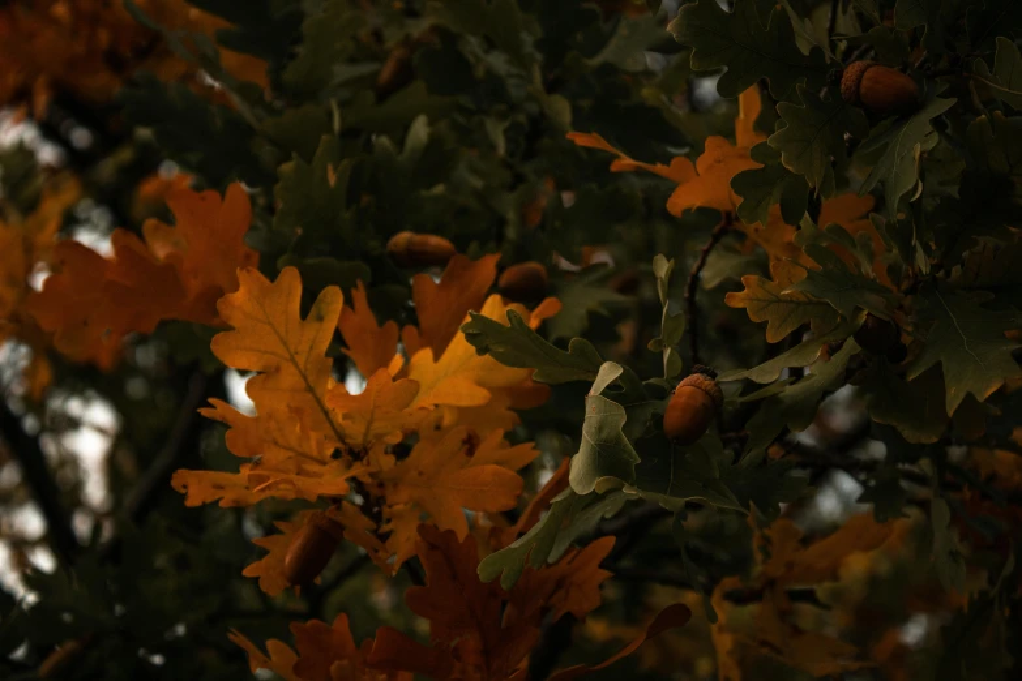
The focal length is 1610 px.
In terms of distance to the camera, between the oak leaf at column 145, row 275 and the surface at column 503, row 115 the larger belongs to the surface at column 503, row 115.
In terms of distance to the camera, between the surface at column 799, row 564 and the acorn at column 692, row 407 the larger belongs to the surface at column 799, row 564.
In terms of distance to the camera, between the surface at column 136, row 303 and the green oak leaf at column 531, row 350 the larger belongs to the surface at column 136, row 303.
Measured in 3D, the distance from the oak leaf at column 145, row 275 to the green oak leaf at column 531, row 350 is 176mm.
The yellow leaf at column 281, row 343 has a depth from the camera of 577mm.
The depth at the surface at column 307, row 168 is 637mm.
The 3D distance between the acorn at column 692, row 407 and the surface at column 136, row 303 comes to 237mm.
